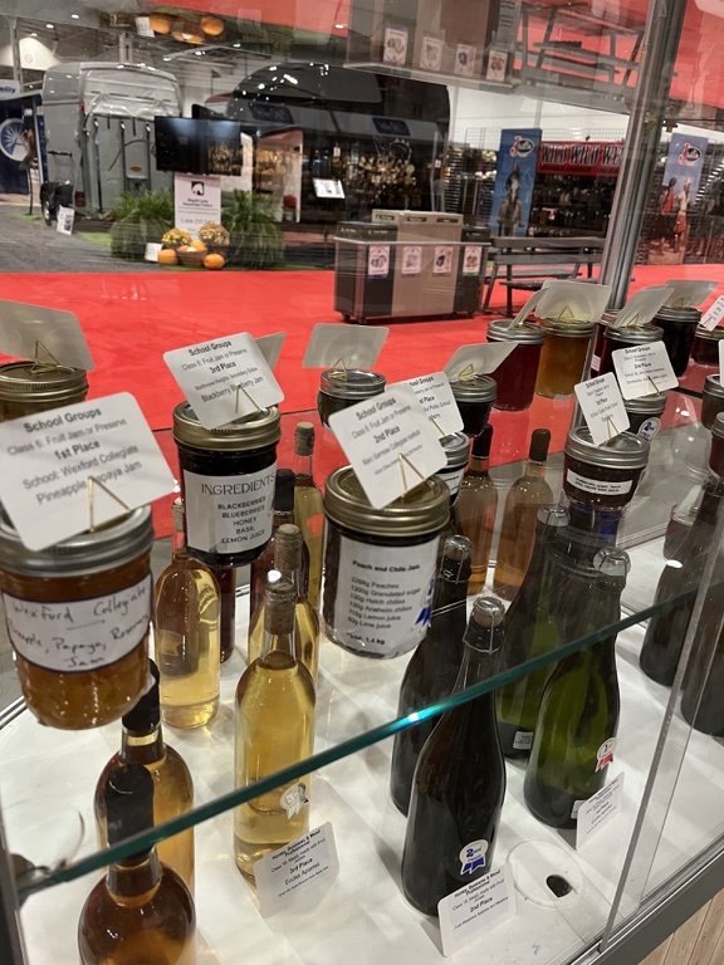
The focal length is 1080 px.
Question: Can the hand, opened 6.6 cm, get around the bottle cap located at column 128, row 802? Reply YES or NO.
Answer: YES

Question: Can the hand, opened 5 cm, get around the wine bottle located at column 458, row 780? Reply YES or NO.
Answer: NO

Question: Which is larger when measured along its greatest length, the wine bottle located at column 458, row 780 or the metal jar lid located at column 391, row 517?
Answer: The wine bottle

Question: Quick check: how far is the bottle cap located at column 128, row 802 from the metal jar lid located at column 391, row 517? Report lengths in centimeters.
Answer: 25.1 cm

